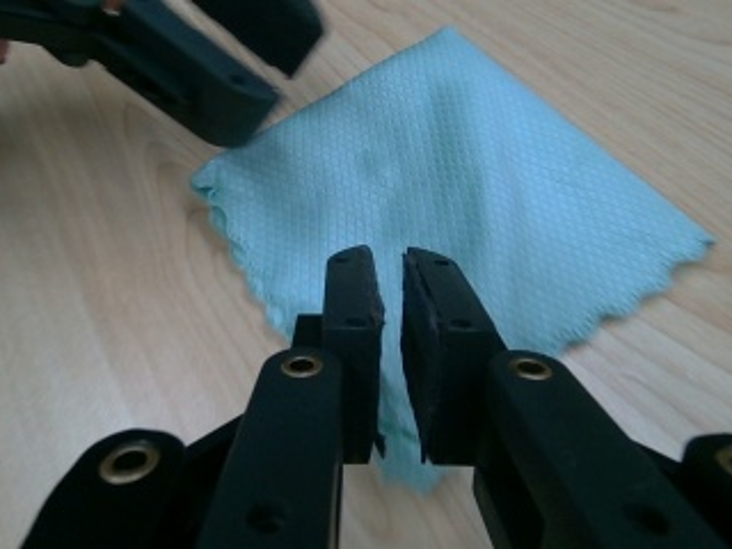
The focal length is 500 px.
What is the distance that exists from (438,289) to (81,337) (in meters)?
0.12

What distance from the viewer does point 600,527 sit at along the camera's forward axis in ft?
0.15

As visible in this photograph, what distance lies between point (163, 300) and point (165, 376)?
0.087 ft

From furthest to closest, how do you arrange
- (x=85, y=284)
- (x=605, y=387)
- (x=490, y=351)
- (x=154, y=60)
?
1. (x=85, y=284)
2. (x=605, y=387)
3. (x=154, y=60)
4. (x=490, y=351)

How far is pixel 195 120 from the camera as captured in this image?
4.94 inches

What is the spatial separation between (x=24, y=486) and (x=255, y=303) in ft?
0.26

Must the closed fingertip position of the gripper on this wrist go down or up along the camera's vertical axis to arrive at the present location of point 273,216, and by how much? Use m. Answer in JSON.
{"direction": "up", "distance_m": 0.027}

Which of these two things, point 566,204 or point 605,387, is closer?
point 605,387

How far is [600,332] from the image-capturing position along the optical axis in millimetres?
145

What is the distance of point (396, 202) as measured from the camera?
0.17 m

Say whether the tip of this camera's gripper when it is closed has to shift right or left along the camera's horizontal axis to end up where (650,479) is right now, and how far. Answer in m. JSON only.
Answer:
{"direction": "right", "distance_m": 0.023}

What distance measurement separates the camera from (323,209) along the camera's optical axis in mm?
171

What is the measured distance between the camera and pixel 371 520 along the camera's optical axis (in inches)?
4.80

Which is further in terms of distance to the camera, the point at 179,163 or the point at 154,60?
the point at 179,163

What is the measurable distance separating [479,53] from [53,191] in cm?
17.9

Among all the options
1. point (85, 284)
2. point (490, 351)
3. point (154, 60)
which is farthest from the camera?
point (85, 284)

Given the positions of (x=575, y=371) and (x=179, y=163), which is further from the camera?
(x=179, y=163)

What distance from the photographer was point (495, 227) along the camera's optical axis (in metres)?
0.17

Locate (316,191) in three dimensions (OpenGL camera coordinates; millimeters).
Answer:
(-17, 29, -174)

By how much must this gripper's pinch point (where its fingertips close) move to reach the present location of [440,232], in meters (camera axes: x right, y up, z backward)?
(0.020, 0.020, -0.053)

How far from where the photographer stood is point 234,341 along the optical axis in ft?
0.49

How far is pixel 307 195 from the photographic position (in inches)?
6.83

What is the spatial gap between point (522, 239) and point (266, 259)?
0.08m

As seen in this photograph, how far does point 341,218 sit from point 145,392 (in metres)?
0.08

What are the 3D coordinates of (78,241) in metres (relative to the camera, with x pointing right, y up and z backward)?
(-0.104, 0.012, -0.175)

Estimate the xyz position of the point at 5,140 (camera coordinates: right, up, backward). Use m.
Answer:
(-0.156, 0.058, -0.208)

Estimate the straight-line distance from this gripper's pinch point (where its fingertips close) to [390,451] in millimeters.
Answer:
42
